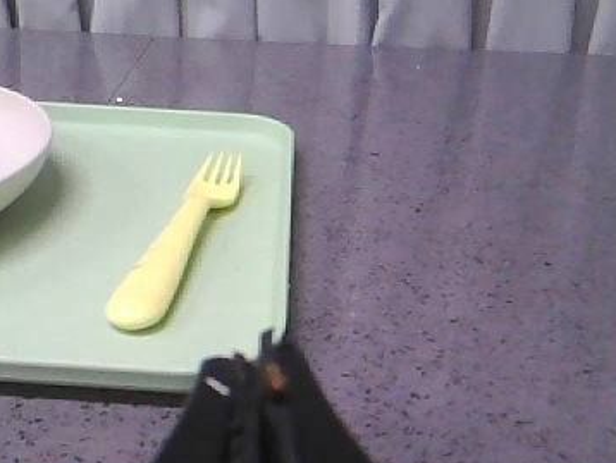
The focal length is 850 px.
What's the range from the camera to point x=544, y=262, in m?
0.379m
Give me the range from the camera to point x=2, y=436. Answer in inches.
9.9in
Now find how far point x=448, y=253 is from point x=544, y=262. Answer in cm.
4.1cm
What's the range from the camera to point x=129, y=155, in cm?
46.2cm
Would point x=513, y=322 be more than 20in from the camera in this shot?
no
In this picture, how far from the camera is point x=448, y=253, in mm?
380mm
